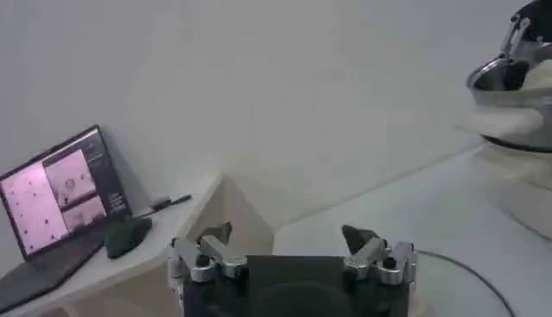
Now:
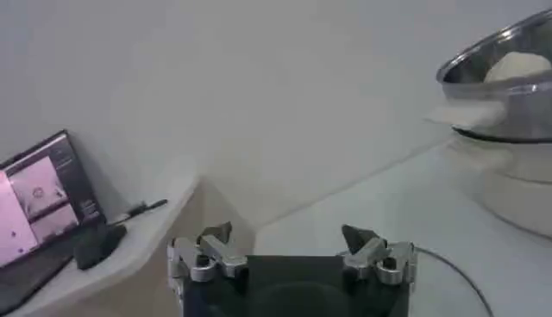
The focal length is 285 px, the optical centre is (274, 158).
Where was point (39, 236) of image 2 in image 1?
[69, 225]
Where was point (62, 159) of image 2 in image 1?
[93, 153]
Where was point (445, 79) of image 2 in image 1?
[476, 85]
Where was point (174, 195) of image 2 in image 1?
[198, 192]
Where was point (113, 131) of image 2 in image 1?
[141, 127]
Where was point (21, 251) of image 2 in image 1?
[52, 238]
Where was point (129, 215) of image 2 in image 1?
[154, 209]
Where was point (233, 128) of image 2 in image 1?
[256, 129]
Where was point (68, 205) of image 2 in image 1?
[97, 197]
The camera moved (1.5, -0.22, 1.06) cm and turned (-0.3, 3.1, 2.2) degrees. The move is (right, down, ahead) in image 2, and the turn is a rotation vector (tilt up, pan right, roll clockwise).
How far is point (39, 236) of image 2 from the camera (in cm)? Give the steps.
In image 1: (69, 225)
Lens distortion: small
Without the rotation = (69, 225) rotated by (0.3, -3.1, -2.2) degrees = (48, 235)
Parallax in x = 48 - 39 = 9 px, too small to triangulate
Depth ≈ 67.8 cm
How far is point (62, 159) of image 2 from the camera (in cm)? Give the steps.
In image 1: (93, 153)
Lens distortion: small
Without the rotation = (93, 153) rotated by (0.3, -3.1, -2.2) degrees = (70, 159)
Parallax in x = 70 - 62 = 8 px, too small to triangulate
Depth ≈ 66.0 cm
